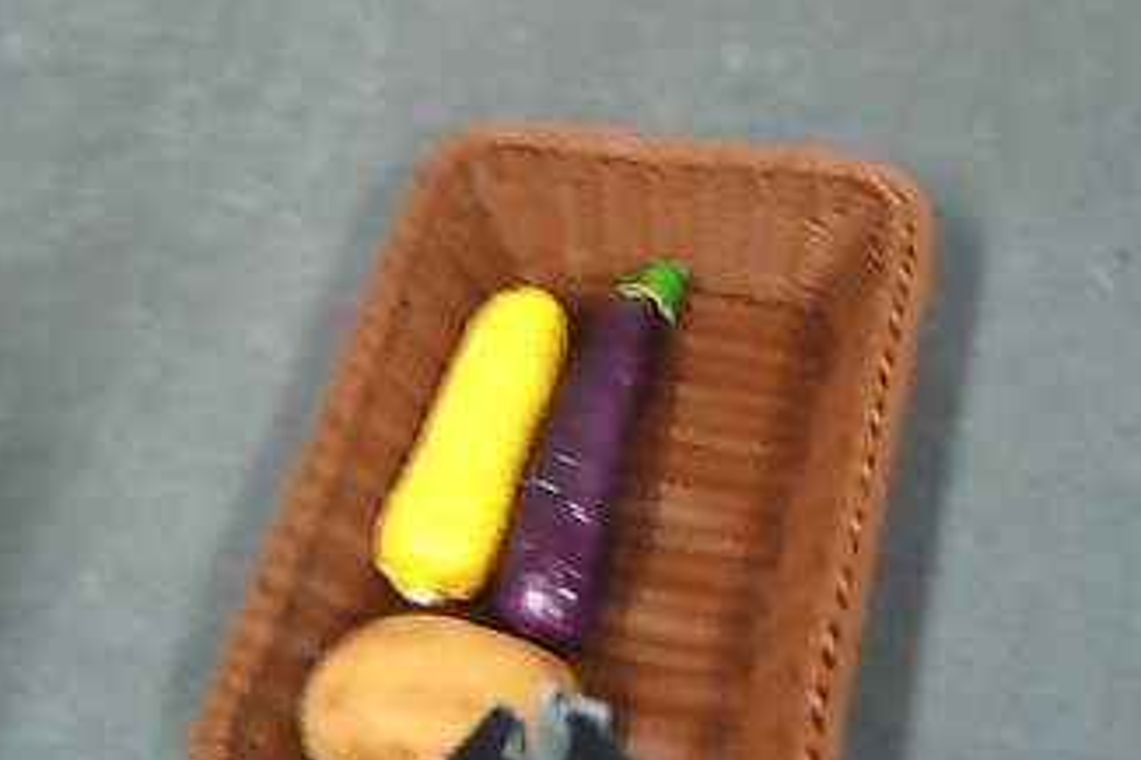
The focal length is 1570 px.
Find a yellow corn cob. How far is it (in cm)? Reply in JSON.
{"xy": [474, 446], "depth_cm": 53.5}
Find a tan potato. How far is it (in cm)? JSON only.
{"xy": [428, 698], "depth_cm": 47.8}
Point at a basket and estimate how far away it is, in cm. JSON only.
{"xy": [806, 446], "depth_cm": 56.8}
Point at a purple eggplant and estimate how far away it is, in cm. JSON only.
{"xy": [586, 474], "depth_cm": 52.8}
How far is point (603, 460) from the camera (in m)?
0.534
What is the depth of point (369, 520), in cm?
53.9
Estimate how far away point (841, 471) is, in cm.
52.0
